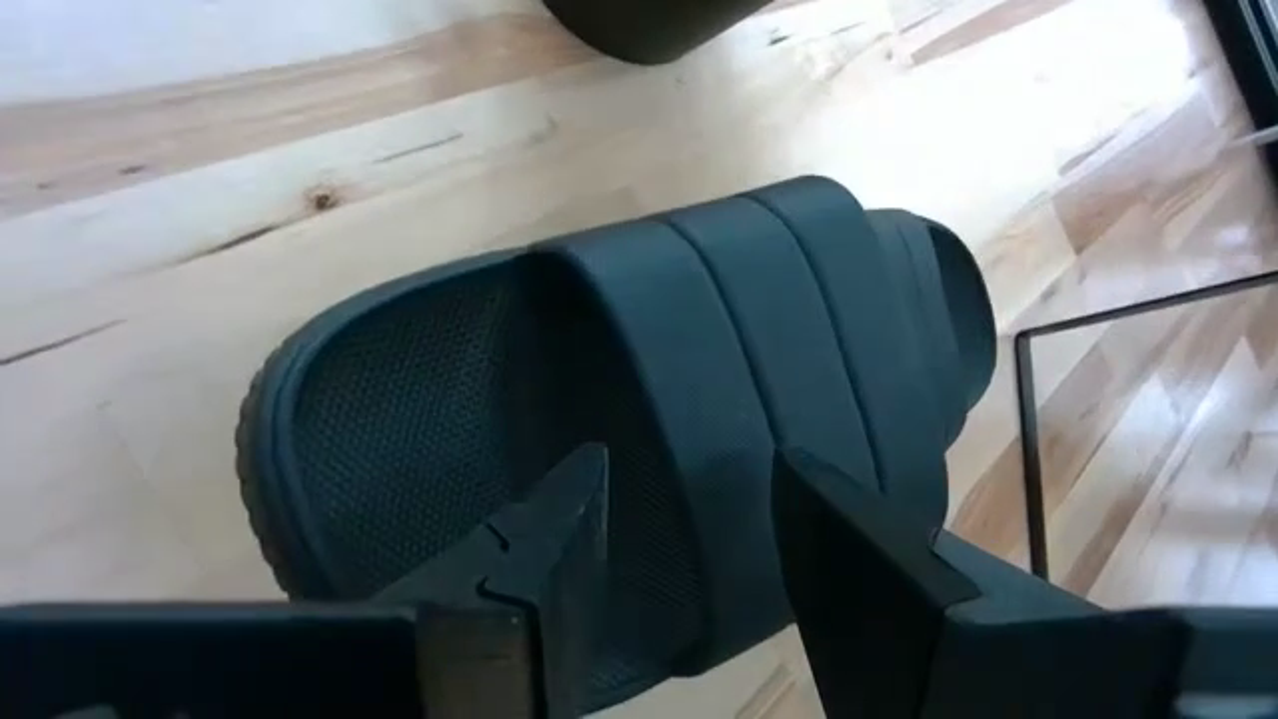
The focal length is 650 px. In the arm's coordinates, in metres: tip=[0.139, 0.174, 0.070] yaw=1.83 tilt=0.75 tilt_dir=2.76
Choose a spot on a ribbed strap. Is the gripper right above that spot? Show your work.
Ribbed strap: at (687, 400)
Spot straight below the gripper: (689, 478)
Offset right in the picture: about -0.002 m
Offset up in the picture: about 0.014 m
Picture right, in the arm's axes = (cos(yaw), sin(yaw)) = (cos(1.83), sin(1.83)) = (-0.256, 0.967)
Picture up, in the arm's axes = (-sin(yaw), cos(yaw)) = (-0.967, -0.256)
Move = offset right * picture right + offset up * picture up = -0.002 * (-0.256, 0.967) + 0.014 * (-0.967, -0.256) = (-0.013, -0.006) m
Goal = tip + move = (0.139, 0.174) + (-0.013, -0.006) = (0.126, 0.168) m
Distance to move = sqrt((-0.013)^2 + (-0.006)^2) = 0.014 m
Lined up (within 0.02 m)? 0.014 < 0.02, so yes
